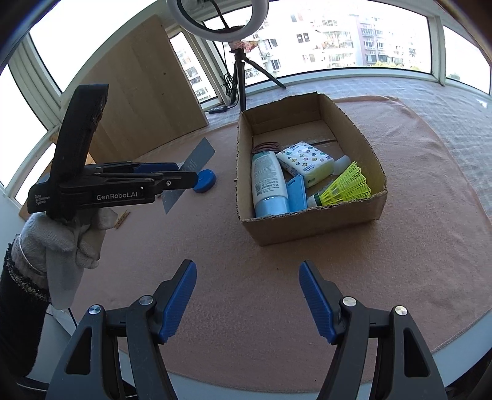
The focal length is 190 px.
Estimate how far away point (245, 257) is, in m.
0.24
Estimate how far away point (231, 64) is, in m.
0.45
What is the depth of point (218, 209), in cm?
30.3
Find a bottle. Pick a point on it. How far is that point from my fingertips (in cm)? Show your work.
Where the fingertips would meet: at (248, 266), depth: about 12.9 cm
Bottle: at (269, 189), depth: about 23.5 cm
Forward = object depth - fingertip depth = 23.5 - 12.9 = 10.6 cm
Right of the fingertips: about 2.7 cm
Down from the fingertips: about -6.6 cm
Straight-line distance = sqrt(forward^2 + right^2 + down^2) = sqrt(10.6^2 + 2.7^2 + (-6.6)^2) = 12.8 cm
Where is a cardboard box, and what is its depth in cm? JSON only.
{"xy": [311, 118], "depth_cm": 33.5}
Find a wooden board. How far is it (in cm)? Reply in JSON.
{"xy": [152, 106], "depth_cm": 45.7}
